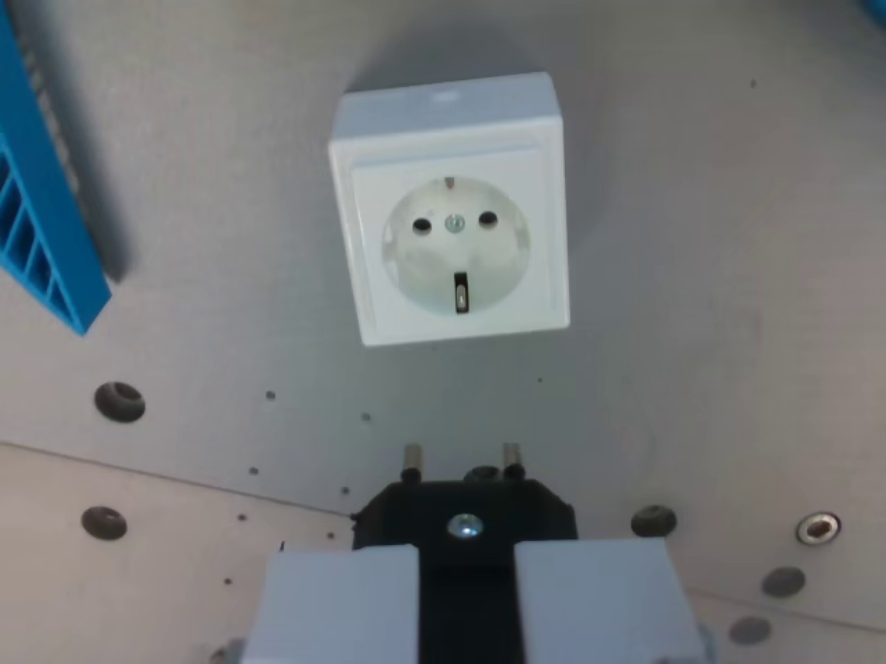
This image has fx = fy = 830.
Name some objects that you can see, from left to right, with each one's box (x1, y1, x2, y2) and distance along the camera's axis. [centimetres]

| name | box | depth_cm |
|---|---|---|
| blue plastic part | [0, 1, 111, 335] | 24.5 |
| white power socket | [329, 73, 569, 346] | 23.2 |

